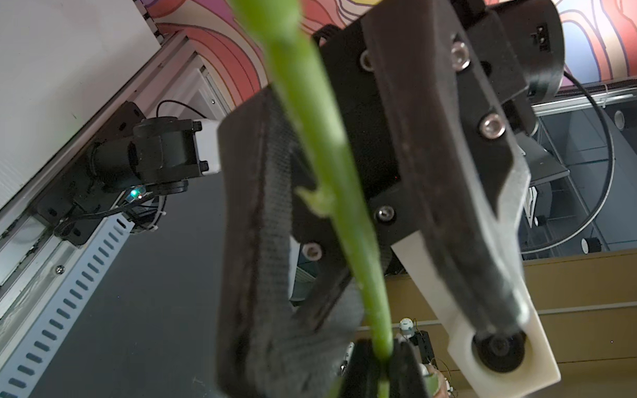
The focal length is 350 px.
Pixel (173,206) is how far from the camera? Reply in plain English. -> 63.1 cm, roughly.
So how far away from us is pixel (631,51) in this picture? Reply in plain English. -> It's about 54.9 cm away.
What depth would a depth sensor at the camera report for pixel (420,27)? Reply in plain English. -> 7.9 cm, roughly.
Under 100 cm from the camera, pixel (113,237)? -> yes
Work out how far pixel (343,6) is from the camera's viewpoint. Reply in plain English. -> The camera is 59.7 cm from pixel (343,6).
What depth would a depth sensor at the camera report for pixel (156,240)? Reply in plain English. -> 59.4 cm.
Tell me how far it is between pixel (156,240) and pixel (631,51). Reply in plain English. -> approx 89.0 cm
